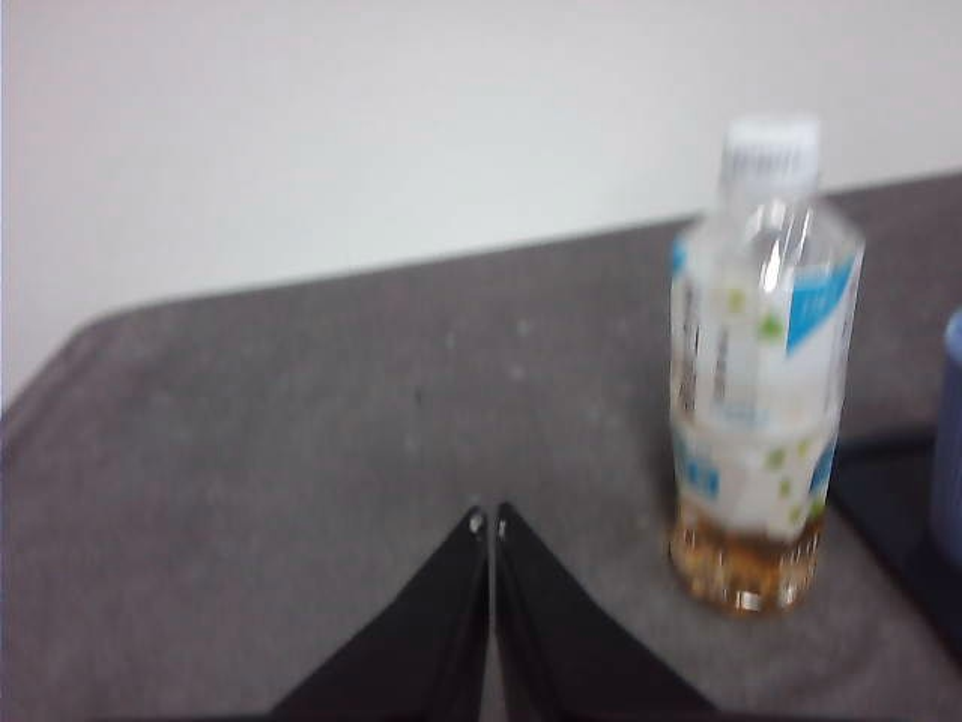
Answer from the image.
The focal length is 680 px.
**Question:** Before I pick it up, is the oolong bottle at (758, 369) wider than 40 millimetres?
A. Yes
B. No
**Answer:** A.

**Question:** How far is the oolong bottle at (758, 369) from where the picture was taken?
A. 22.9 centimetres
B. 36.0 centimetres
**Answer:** A.

